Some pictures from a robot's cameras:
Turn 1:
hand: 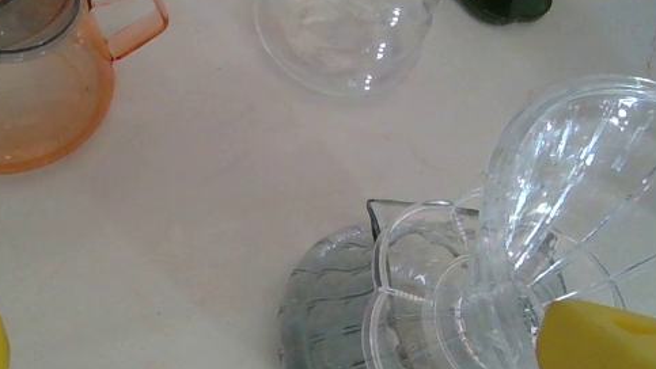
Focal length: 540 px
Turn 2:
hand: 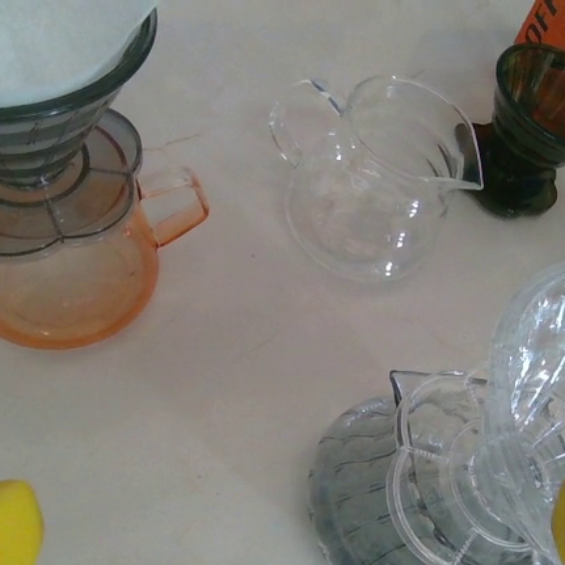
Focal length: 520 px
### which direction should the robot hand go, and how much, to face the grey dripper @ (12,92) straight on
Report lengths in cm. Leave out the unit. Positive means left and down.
[7.9, -6.6]

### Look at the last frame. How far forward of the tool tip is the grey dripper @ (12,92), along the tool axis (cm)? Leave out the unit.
8.4

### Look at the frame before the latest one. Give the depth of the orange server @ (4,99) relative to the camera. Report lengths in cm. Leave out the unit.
27.5

